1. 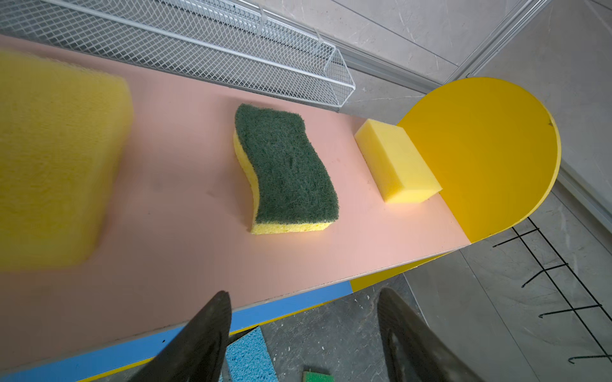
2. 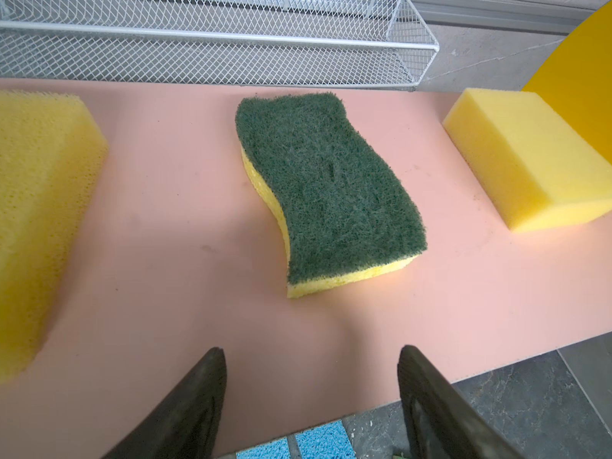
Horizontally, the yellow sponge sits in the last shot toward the left.
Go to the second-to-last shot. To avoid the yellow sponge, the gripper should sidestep right.
